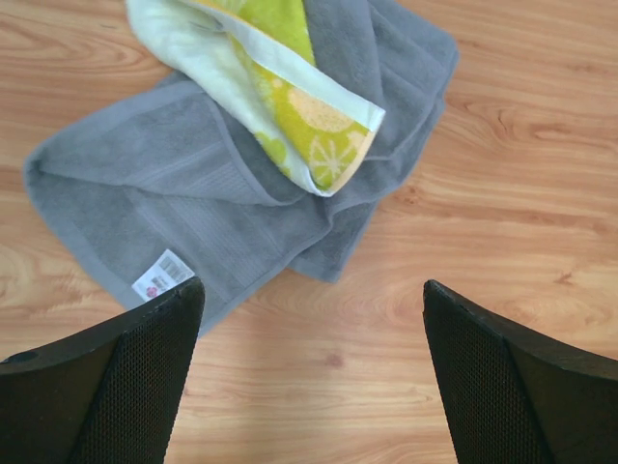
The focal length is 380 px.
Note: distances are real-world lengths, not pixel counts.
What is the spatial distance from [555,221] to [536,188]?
0.042 metres

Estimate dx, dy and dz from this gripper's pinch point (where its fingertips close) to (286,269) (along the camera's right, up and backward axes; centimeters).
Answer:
(-2.5, -1.0, -19.0)

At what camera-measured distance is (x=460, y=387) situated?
0.355 feet

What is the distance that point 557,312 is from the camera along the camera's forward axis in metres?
0.394

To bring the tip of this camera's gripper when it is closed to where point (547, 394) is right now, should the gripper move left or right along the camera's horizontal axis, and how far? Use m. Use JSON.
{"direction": "right", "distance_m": 0.044}

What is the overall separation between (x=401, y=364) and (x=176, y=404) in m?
0.278

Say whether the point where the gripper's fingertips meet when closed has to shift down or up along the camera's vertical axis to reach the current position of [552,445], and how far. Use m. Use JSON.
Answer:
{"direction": "down", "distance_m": 0.018}

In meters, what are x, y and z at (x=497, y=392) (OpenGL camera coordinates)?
(0.042, -0.037, -0.086)

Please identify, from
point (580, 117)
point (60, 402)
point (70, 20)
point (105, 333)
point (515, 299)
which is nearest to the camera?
point (60, 402)

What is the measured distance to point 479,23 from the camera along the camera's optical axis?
1.293ft

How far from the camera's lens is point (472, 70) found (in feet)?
1.277

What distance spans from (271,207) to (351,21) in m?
0.159

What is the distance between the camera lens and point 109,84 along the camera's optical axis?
317 millimetres

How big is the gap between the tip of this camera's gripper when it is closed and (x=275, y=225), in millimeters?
176

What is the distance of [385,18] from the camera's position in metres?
0.343

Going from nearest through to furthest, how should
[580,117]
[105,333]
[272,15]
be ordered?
[105,333] → [272,15] → [580,117]

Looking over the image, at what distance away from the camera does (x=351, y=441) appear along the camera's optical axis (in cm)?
34.2

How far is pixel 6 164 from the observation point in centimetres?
29.8

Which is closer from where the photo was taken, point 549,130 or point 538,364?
point 538,364

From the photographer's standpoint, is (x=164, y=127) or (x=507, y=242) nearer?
(x=164, y=127)

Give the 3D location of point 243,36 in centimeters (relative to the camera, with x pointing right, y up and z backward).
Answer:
(-5.1, 14.2, -26.7)

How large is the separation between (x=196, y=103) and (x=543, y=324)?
15.66 inches

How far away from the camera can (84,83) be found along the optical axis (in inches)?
12.33

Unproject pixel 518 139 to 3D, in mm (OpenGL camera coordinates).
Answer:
(214, 101, -395)

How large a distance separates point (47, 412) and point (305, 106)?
25.0cm

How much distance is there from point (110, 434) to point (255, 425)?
27.5cm

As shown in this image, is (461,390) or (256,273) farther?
(256,273)
